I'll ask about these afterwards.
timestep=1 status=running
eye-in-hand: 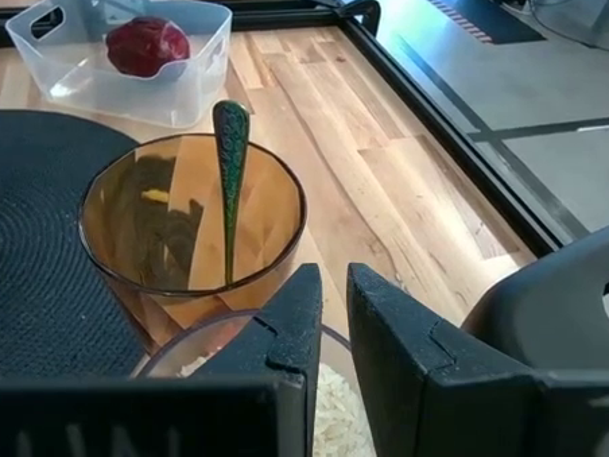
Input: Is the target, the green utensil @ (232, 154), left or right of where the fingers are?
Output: Left
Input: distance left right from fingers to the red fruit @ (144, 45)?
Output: 17.4 centimetres left
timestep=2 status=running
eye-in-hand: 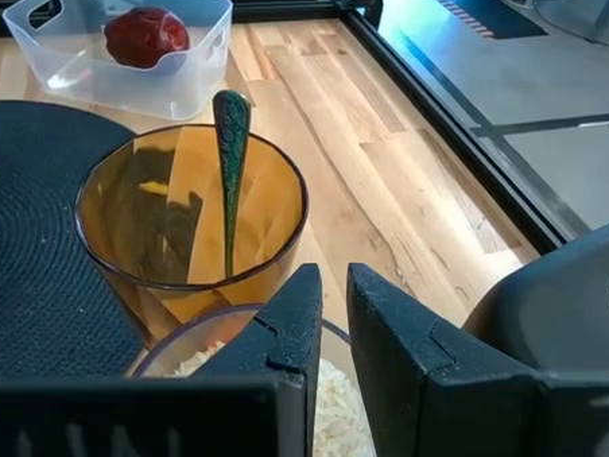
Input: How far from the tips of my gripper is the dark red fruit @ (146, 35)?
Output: 43.4 centimetres
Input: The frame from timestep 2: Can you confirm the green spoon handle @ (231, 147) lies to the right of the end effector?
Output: No
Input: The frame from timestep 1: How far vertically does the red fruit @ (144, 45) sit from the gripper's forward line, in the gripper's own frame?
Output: 5.8 centimetres up
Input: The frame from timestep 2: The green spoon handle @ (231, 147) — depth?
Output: 20.0 centimetres
